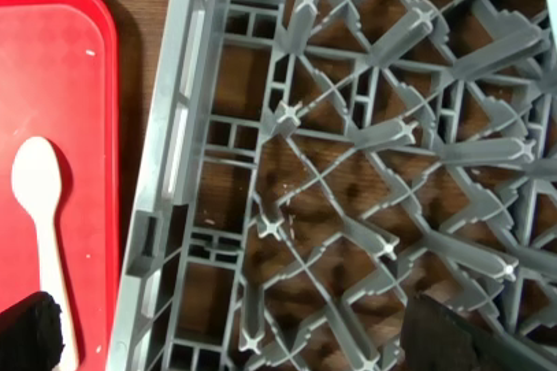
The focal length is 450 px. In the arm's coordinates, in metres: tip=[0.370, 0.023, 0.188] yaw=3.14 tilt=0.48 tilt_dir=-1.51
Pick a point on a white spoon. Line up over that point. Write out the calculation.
White spoon: pixel (34, 166)
Going straight down, the gripper lands at: (241, 221)
Error right in the image ~ -0.138 m
Error up in the image ~ 0.035 m
Image right, in the arm's axes = (cos(yaw), sin(yaw)) = (cos(3.14), sin(3.14)) = (-1.000, 0.002)
Image up, in the arm's axes = (-sin(yaw), cos(yaw)) = (-0.002, -1.000)
Move = error right * image right + error up * image up = -0.138 * (-1.000, 0.002) + 0.035 * (-0.002, -1.000) = (0.138, -0.035) m
New position = tip + move = (0.370, 0.023) + (0.138, -0.035) = (0.508, -0.012) m
Length of the move = sqrt(0.138**2 + (-0.035)**2) = 0.142 m
Lined up before moving (within 0.02 m)? 0.142 >= 0.02, so no
